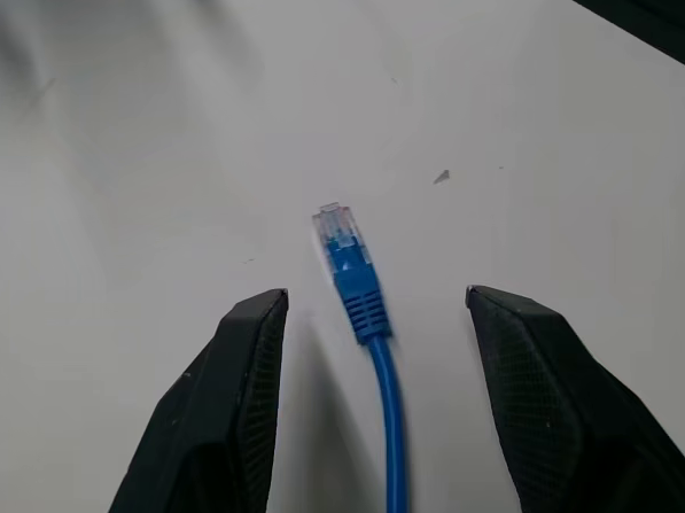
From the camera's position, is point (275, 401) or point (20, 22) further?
point (20, 22)

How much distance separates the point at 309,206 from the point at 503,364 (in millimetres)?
79

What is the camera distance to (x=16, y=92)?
17.1 cm

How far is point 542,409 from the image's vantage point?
68mm

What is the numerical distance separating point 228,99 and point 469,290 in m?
0.116

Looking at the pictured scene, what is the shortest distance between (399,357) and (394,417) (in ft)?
0.053

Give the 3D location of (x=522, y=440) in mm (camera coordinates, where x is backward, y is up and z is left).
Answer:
(-75, -31, -30)

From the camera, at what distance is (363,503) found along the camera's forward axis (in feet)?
0.321

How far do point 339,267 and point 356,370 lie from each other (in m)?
0.028

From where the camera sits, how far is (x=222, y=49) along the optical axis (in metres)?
0.180

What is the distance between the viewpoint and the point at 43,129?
16.3 cm

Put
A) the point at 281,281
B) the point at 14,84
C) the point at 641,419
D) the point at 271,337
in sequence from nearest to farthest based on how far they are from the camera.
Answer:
the point at 641,419
the point at 271,337
the point at 281,281
the point at 14,84

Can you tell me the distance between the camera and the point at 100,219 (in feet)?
0.470

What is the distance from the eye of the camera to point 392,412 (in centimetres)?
10.4

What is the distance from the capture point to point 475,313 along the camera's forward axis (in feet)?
0.326

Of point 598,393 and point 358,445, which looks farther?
point 358,445

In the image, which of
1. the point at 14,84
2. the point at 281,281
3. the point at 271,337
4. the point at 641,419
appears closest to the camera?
the point at 641,419

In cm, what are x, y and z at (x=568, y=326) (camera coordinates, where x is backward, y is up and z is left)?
(-7.5, -1.2, -3.7)

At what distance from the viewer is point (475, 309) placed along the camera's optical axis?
0.326 feet

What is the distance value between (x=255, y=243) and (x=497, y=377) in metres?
0.079

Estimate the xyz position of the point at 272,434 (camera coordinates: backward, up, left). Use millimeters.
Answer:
(-80, -32, 12)

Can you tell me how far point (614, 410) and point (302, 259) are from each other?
0.289ft

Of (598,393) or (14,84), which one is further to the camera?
(14,84)
